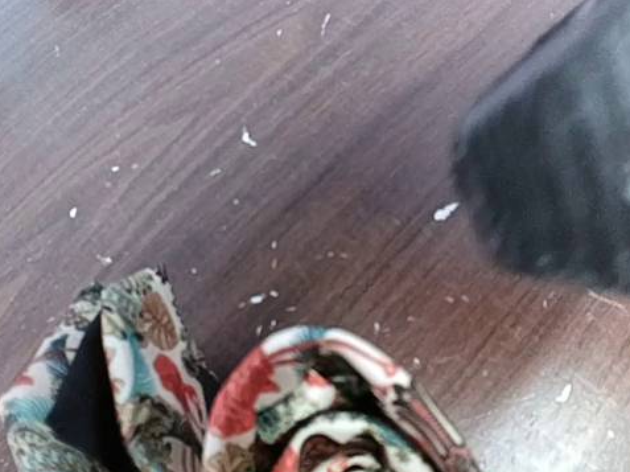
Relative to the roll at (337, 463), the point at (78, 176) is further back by 7 cm.
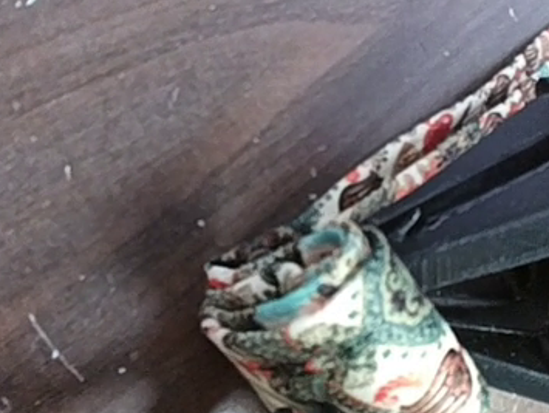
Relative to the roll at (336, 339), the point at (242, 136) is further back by 5 cm.
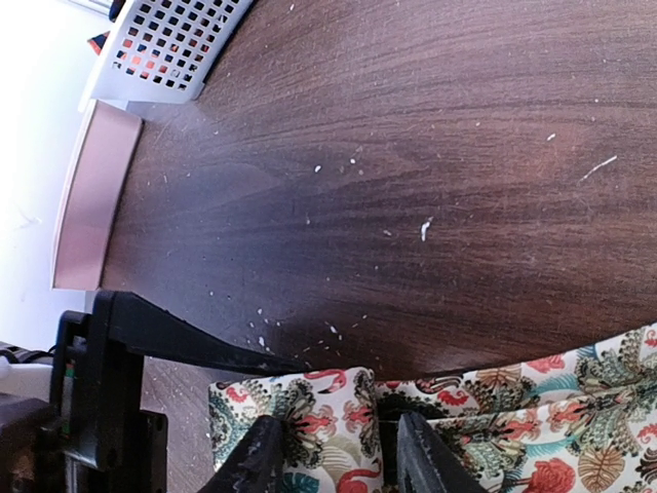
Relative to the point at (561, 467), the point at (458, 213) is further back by 5 cm.
